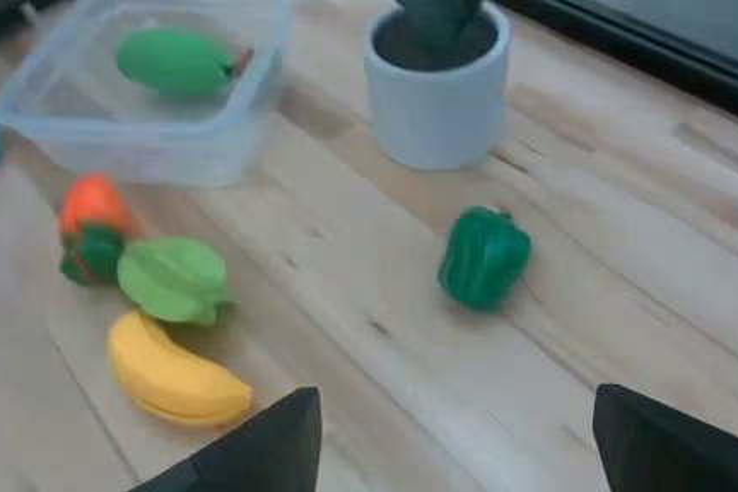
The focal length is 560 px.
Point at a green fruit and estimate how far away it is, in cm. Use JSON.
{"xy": [171, 58], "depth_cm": 41.7}
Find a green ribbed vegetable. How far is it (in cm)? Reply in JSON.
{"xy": [486, 258], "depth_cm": 29.6}
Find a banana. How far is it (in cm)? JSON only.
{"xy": [183, 386], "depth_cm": 27.7}
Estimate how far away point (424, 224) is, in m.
0.36
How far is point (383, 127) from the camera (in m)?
0.38
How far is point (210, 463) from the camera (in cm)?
7.2
